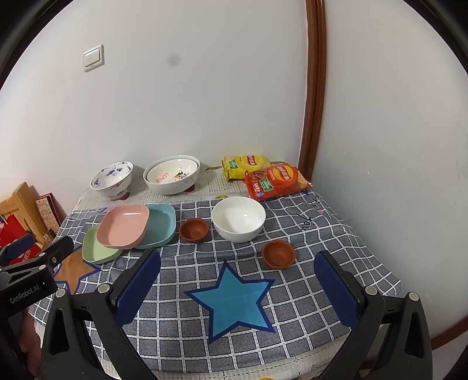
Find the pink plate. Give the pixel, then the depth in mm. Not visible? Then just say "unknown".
(124, 226), 396mm
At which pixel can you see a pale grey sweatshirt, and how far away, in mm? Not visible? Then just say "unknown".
unknown
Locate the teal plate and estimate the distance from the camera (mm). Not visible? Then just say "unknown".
(161, 225), 443mm
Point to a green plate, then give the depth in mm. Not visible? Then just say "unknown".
(95, 248), 362mm
